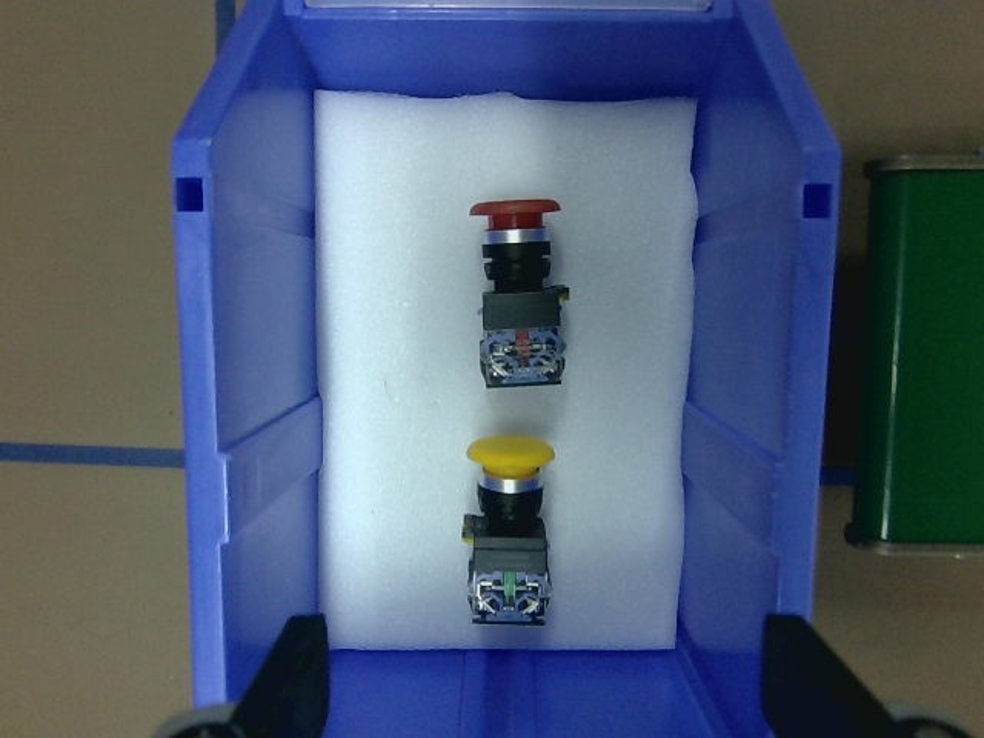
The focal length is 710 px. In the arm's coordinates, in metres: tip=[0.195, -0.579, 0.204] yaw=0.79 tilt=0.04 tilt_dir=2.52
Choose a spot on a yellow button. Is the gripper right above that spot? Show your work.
Yellow button: at (508, 457)
Going straight down, the gripper lands at: (530, 482)
Gap right in the image ≈ -0.010 m
Gap up in the image ≈ 0.010 m
Image right, in the arm's axes = (cos(yaw), sin(yaw)) = (cos(0.79), sin(0.79)) = (0.704, 0.710)
Image up, in the arm's axes = (-sin(yaw), cos(yaw)) = (-0.710, 0.704)
Move = gap right × image right + gap up × image up = -0.010 × (0.704, 0.710) + 0.010 × (-0.710, 0.704) = (-0.014, 0.000) m
Target = tip + move = (0.195, -0.579) + (-0.014, 0.000) = (0.181, -0.579) m
Length of the move = √((-0.014)² + 0.000²) = 0.014 m
Lined up (within 0.02 m)? 0.014 < 0.02, so yes
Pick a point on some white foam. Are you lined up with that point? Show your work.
White foam: at (405, 162)
Going straight down, the gripper lands at: (530, 482)
Gap right in the image ≈ -0.053 m
Gap up in the image ≈ 0.140 m
Image right, in the arm's axes = (cos(yaw), sin(yaw)) = (cos(0.79), sin(0.79)) = (0.704, 0.710)
Image up, in the arm's axes = (-sin(yaw), cos(yaw)) = (-0.710, 0.704)
Move = gap right × image right + gap up × image up = -0.053 × (0.704, 0.710) + 0.140 × (-0.710, 0.704) = (-0.137, 0.061) m
Target = tip + move = (0.195, -0.579) + (-0.137, 0.061) = (0.058, -0.518) m
Length of the move = √((-0.137)² + 0.061²) = 0.150 m
Lined up (within 0.02 m)? 0.150 ≥ 0.02, so no
